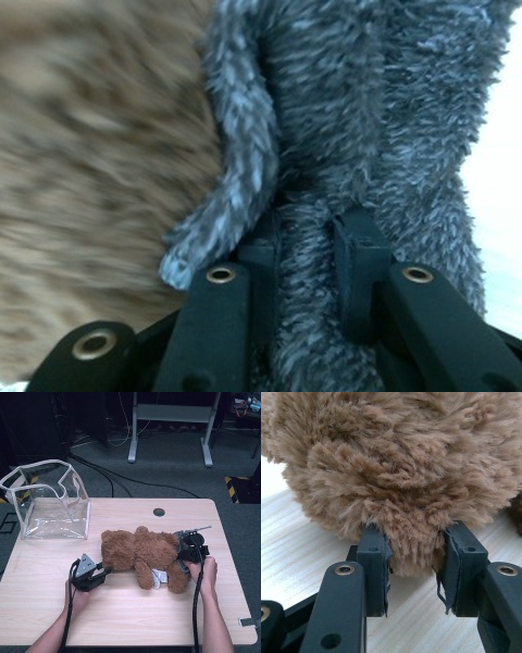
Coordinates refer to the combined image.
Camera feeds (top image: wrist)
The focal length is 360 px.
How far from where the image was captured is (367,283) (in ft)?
0.254

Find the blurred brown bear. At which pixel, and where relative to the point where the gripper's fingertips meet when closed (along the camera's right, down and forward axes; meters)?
(44,203), offset (-0.068, -0.005, -0.018)

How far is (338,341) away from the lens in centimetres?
8.4

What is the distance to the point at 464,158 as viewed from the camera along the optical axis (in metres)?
0.112

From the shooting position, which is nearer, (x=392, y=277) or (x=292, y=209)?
(x=392, y=277)

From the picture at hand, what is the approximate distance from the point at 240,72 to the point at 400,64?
0.163 feet

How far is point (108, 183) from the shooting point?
0.312 ft

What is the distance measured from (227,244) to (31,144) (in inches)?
2.18

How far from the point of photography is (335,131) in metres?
0.093

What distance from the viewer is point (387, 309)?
0.072 metres

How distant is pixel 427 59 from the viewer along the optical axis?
0.100m

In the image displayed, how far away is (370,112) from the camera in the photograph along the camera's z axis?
9.3 cm

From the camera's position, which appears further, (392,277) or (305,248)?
(305,248)

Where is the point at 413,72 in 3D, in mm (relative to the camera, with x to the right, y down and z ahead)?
(44, -36, 102)

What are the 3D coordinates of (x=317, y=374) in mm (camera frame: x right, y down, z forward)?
(13, 42, 82)

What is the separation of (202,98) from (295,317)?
5.7 cm
